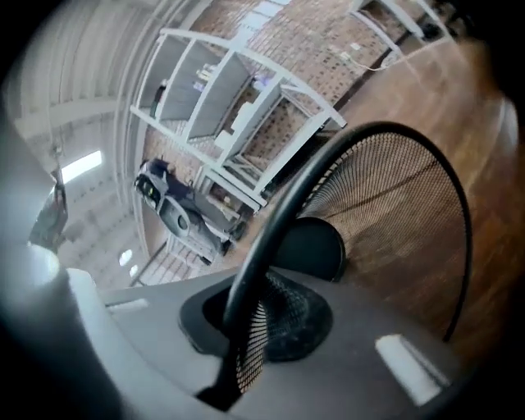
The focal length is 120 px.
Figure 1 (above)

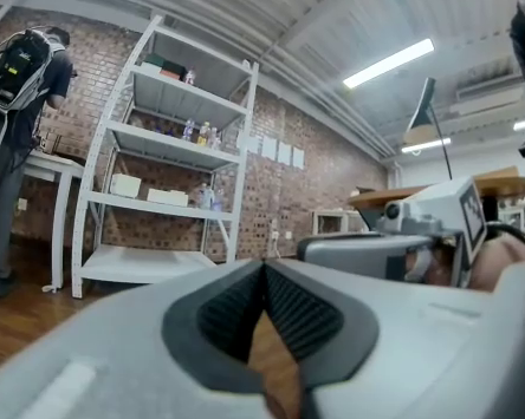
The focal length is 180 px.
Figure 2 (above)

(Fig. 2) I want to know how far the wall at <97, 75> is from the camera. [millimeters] 959 millimeters
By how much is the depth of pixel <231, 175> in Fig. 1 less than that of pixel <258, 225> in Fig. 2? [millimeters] 995 millimeters
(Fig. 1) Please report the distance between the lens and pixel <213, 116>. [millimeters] 1119 millimeters
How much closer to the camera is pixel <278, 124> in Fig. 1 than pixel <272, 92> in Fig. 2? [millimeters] 901 millimeters
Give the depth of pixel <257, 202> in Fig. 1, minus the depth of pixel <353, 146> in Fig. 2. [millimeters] -2110 millimeters
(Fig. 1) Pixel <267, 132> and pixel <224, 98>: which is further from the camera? pixel <267, 132>
